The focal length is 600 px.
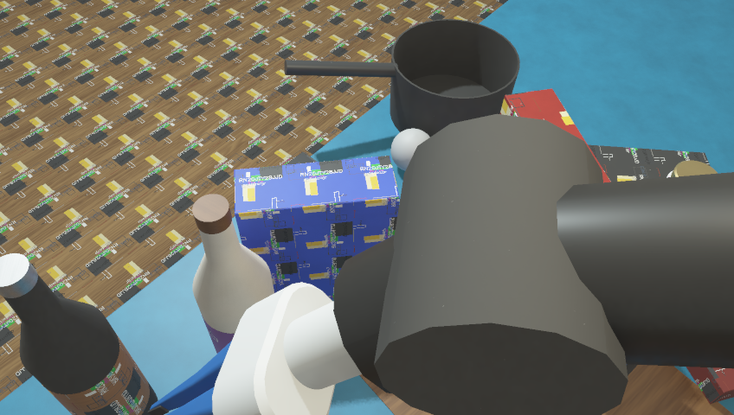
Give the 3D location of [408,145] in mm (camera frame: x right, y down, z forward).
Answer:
(61, -92, 883)

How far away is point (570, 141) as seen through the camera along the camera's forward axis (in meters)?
0.271

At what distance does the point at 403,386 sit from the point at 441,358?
0.034 m

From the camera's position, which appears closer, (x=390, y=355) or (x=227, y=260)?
(x=390, y=355)

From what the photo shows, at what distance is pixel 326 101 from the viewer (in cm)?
238.7

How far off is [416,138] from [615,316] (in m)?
0.679

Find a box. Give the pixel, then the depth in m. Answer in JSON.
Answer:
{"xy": [315, 215], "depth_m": 0.643}

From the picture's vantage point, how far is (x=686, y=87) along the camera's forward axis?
1.075 m

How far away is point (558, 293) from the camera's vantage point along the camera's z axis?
0.215m

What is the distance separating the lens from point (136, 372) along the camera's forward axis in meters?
0.622

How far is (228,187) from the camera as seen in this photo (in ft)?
6.869

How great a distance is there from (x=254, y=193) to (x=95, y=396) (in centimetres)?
24.8

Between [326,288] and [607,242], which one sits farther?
[326,288]

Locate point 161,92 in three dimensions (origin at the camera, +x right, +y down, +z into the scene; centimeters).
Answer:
(-82.6, -46.5, 240.2)

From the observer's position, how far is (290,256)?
0.695 m

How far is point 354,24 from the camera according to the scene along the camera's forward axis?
8.924 feet

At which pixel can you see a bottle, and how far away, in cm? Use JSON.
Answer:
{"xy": [72, 347], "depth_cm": 51.4}

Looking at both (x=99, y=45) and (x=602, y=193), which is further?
(x=99, y=45)

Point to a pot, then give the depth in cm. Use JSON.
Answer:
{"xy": [435, 69], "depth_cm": 106.8}

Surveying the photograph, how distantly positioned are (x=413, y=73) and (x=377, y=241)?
0.457 meters
